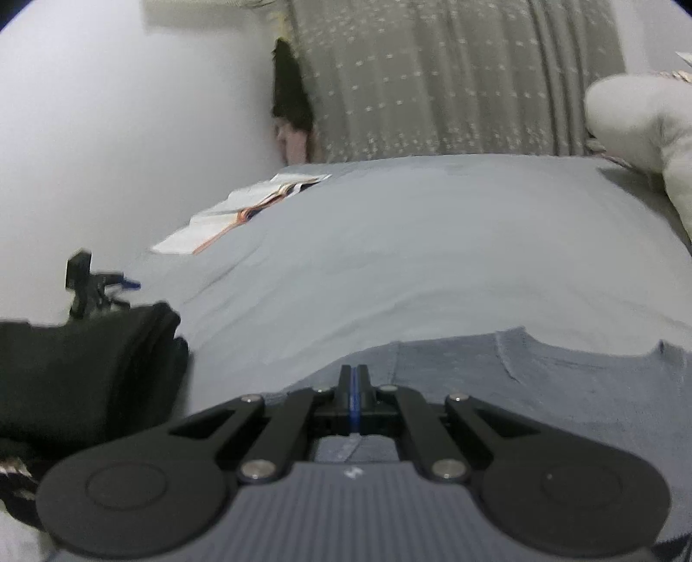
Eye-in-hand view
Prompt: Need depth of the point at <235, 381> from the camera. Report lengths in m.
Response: 0.295 metres

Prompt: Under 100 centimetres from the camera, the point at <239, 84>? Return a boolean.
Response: false

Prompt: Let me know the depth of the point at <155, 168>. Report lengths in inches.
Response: 55.6 inches

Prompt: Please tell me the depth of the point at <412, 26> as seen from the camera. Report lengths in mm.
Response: 1539 millimetres

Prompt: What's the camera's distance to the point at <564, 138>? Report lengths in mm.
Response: 1527 millimetres

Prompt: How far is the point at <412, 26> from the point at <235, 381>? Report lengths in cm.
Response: 230.2 centimetres

